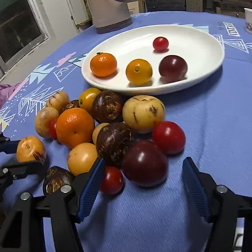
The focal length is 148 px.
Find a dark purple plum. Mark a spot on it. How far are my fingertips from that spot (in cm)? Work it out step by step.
Where the fingertips would meet: at (144, 163), depth ≈ 12.9 cm
Dark purple plum: at (145, 163), depth ≈ 10.9 cm
Ahead = object depth − fingertip depth = 10.9 − 12.9 = -2.0 cm
Right of the fingertips ≈ 0.0 cm
Down from the fingertips ≈ -0.6 cm
Distance = √(ahead² + right² + down²) = √((-2.0)² + 0.0² + (-0.6)²) = 2.1 cm
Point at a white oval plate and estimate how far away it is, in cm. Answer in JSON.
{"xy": [213, 65], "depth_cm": 18.3}
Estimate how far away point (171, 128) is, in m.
0.131
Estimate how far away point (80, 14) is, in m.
1.229
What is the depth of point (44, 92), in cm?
29.0
